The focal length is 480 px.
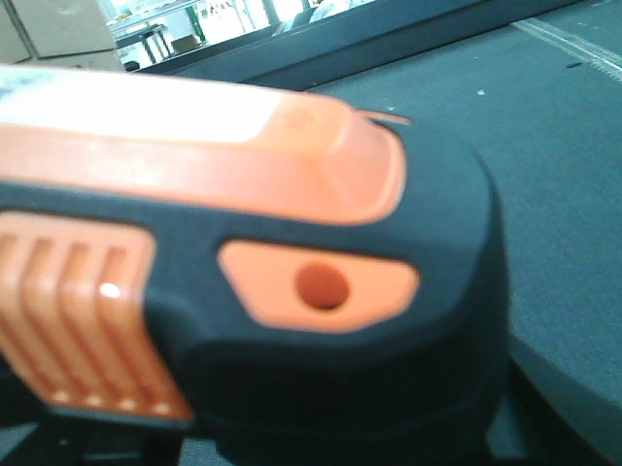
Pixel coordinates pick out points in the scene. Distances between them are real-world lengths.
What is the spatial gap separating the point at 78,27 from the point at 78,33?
0.035ft

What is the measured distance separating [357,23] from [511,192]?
1.410ft

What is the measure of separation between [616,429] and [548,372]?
1.6cm

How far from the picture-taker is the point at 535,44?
1.898ft

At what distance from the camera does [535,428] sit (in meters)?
0.077

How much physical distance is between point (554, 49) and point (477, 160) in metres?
0.560

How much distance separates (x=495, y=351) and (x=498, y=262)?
12mm

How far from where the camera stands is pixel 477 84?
0.528 m

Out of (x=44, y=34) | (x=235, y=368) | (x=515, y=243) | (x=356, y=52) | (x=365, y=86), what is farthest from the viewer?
(x=44, y=34)

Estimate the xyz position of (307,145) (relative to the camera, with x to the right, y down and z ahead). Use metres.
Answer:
(0.000, -0.010, 0.064)

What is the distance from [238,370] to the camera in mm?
55

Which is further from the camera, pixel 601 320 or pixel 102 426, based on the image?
pixel 601 320

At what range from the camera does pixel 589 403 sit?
7.4cm

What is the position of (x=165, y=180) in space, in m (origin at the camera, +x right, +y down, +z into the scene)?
(-0.018, -0.005, 0.060)

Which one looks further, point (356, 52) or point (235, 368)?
point (356, 52)

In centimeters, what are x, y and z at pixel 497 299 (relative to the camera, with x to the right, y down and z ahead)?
(2.3, 1.0, 6.0)

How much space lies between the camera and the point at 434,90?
55.3 cm

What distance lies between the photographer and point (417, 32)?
2.240 ft

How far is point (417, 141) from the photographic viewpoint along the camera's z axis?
0.240ft

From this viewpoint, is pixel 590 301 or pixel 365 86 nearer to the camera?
pixel 590 301

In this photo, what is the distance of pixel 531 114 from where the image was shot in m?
0.431

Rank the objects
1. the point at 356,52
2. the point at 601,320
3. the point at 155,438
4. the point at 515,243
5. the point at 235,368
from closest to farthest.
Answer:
the point at 235,368
the point at 155,438
the point at 601,320
the point at 515,243
the point at 356,52

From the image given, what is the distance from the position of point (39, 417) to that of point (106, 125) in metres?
0.043
